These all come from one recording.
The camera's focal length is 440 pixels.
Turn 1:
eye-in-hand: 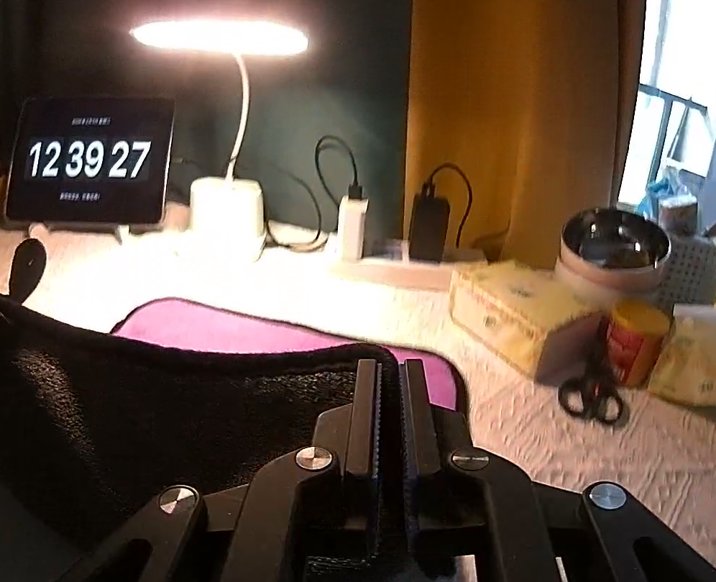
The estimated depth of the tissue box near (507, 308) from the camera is 36 centimeters.
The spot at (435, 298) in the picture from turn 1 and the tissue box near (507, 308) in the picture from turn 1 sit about 12 centimeters from each other.
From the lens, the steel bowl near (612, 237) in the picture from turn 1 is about 41 centimeters away.
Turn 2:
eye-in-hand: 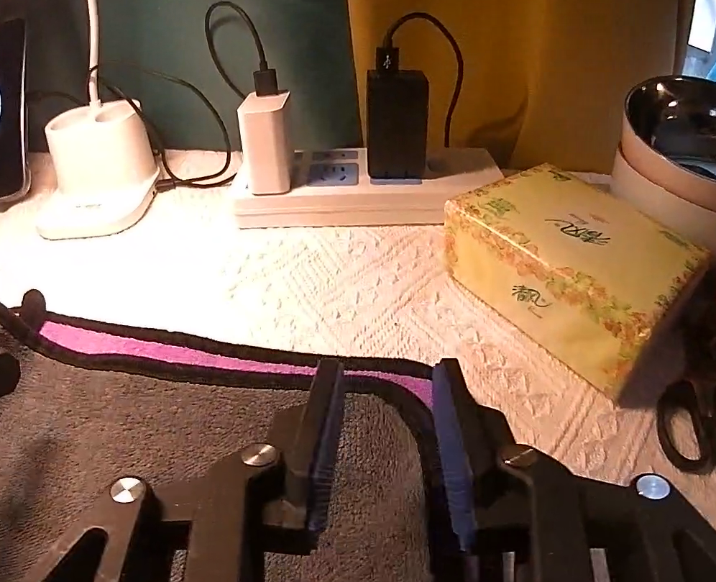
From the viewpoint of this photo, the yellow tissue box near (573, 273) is 17 centimeters away.
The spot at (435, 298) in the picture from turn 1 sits 47 centimeters from the camera.
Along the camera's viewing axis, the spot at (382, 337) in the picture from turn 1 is 40 centimeters out.
